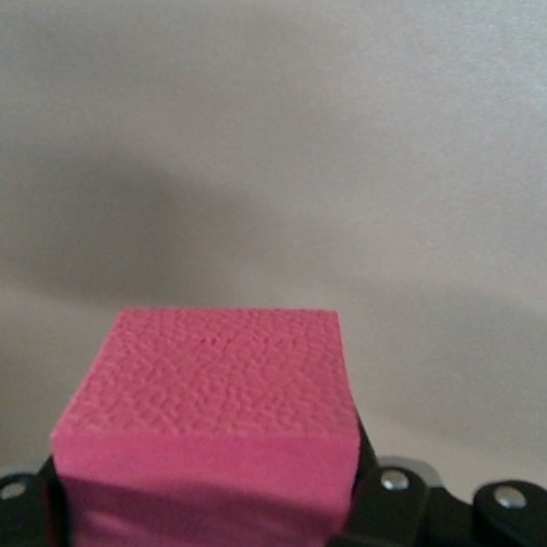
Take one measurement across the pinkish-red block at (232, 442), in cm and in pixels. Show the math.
Actual size ≈ 5.5 cm
Opposite edges: (52, 442), (357, 442)
Apparent size = 357 - 52 = 305 px
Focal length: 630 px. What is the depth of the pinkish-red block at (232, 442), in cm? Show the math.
Distance from the camera = focal length × actual size / apparent size = 630 × 5.5 / 305 = 11.4 cm
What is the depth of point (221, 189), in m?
0.286
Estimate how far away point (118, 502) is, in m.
0.114
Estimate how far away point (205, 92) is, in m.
0.274
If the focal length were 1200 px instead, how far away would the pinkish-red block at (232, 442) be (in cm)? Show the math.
Distance from the camera = focal length × actual size / apparent size = 1200 × 5.5 / 305 = 21.6 cm
